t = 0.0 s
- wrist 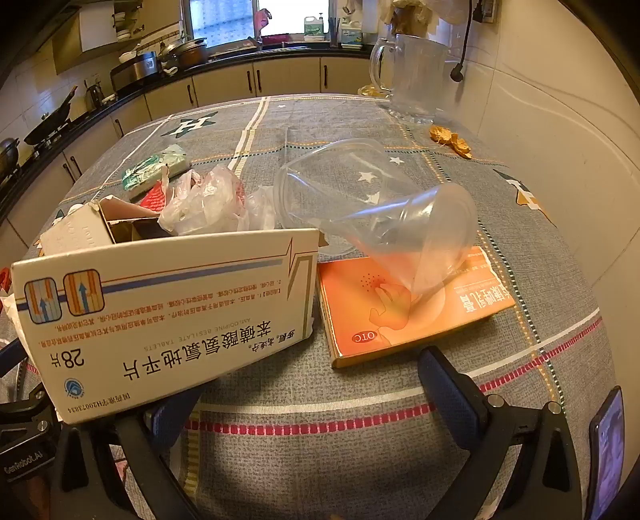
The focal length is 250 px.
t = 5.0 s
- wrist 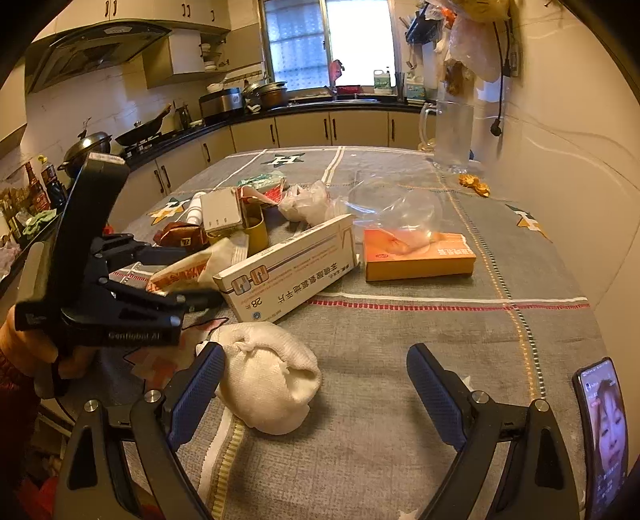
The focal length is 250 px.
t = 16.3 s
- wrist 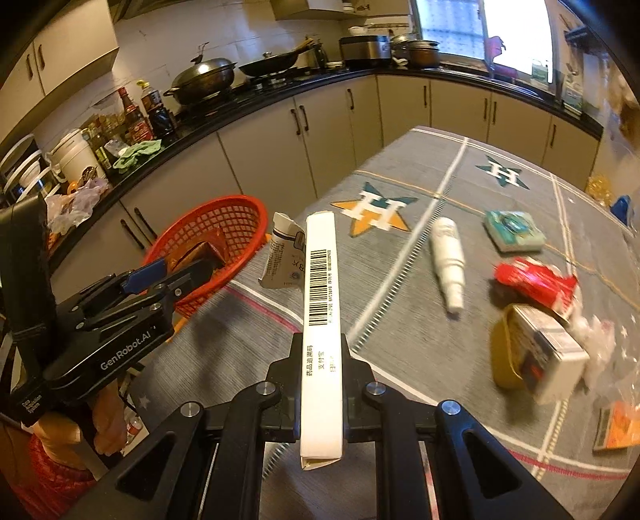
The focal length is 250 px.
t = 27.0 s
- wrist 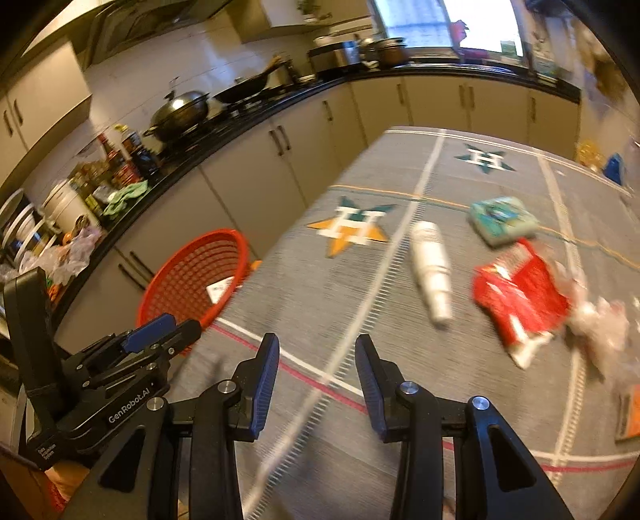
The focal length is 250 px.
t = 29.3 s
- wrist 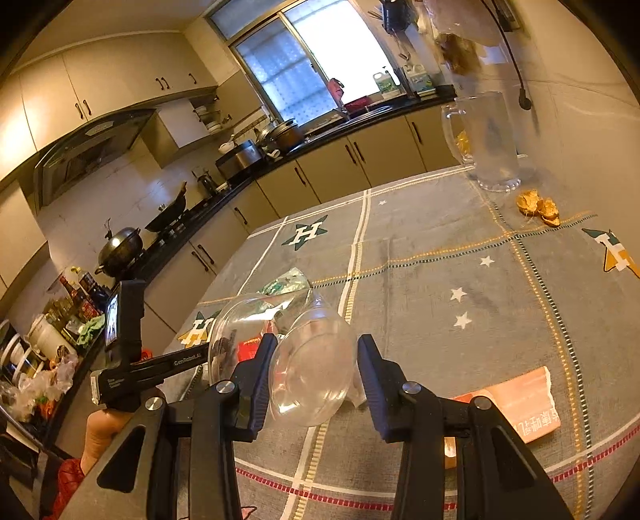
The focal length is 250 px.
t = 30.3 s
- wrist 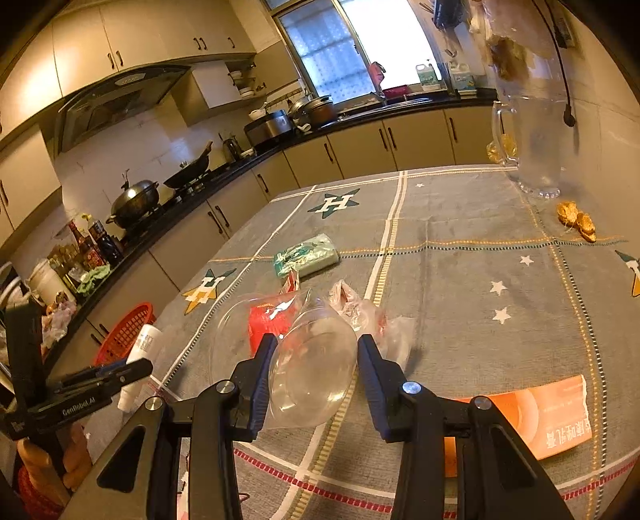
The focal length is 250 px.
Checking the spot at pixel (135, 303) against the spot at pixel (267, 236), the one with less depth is the spot at pixel (267, 236).
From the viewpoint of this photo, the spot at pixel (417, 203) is 13.2 in away.
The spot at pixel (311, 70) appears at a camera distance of 61.9 in.
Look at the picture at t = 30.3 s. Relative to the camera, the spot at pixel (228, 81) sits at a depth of 52.6 in.
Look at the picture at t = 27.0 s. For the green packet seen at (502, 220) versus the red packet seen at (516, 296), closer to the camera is the red packet.
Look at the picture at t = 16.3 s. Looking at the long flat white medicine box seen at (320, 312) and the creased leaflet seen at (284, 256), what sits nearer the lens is the long flat white medicine box.
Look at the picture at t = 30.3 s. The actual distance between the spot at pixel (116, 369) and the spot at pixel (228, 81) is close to 79.2 in.
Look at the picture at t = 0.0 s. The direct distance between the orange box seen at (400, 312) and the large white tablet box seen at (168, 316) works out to 3.5 in.
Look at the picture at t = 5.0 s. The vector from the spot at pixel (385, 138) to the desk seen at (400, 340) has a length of 59.6 in.
